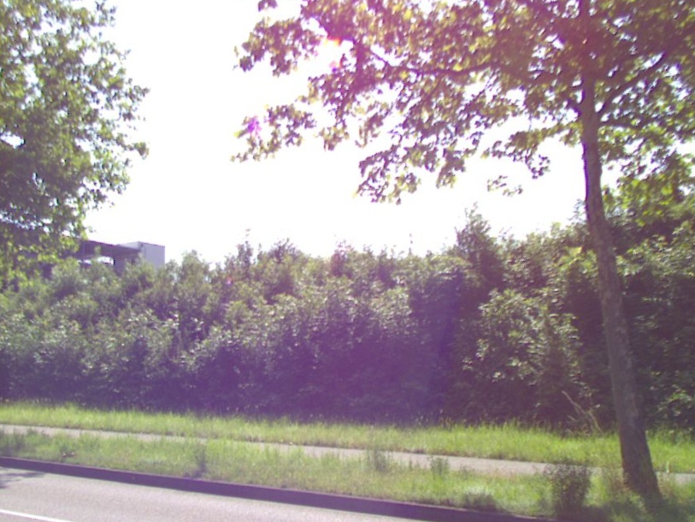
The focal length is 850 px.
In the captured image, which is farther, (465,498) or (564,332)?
(564,332)

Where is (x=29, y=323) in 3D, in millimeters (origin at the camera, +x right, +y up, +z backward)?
(-15332, -2847, -39459)

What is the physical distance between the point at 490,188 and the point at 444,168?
1.51 m

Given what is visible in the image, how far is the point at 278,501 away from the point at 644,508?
418cm

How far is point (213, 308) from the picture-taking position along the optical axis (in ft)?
102

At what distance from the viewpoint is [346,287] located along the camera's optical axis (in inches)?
1058

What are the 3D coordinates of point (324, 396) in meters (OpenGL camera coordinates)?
(-0.68, -3.75, -24.25)

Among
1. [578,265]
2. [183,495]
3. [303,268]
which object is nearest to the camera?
[183,495]

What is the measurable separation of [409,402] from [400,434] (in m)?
2.96

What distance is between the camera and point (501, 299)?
24854 mm

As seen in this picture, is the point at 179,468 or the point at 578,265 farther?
the point at 578,265

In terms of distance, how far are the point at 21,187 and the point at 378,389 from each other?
12104mm

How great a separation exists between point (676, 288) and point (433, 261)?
6755 mm

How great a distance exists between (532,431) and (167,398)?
13209mm

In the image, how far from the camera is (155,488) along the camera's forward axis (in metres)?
11.8

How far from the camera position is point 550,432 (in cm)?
2029

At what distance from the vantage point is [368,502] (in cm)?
1004

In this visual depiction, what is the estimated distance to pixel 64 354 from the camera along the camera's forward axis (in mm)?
31988

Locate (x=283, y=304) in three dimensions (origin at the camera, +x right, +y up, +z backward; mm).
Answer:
(-1977, -1274, -26084)

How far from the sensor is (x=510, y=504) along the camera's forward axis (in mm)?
9520

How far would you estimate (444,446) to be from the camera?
1765 centimetres

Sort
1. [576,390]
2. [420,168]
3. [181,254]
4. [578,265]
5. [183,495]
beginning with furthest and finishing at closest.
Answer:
1. [181,254]
2. [578,265]
3. [576,390]
4. [420,168]
5. [183,495]

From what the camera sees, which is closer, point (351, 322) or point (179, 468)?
point (179, 468)
